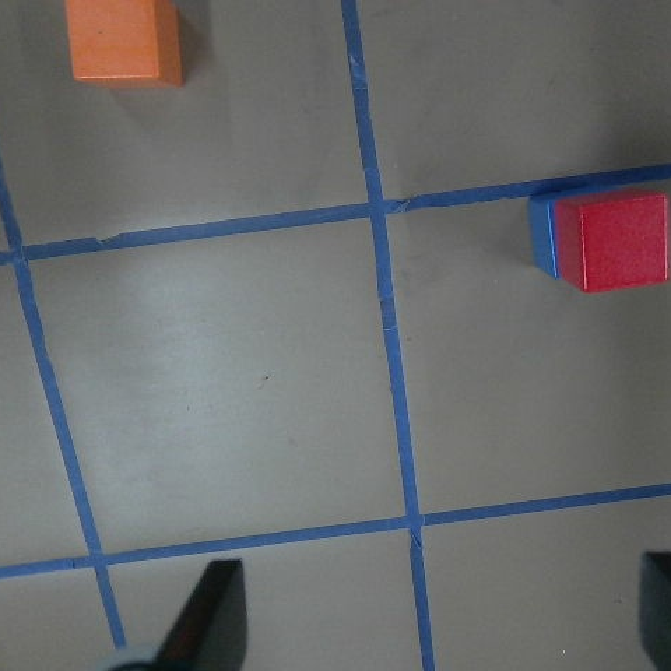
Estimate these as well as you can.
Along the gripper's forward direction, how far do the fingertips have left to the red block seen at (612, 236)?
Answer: 20.4 cm.
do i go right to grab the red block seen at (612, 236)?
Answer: Yes.
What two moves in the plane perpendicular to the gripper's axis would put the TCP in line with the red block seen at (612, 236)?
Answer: Right: 10.8 cm; up: 8.9 cm.
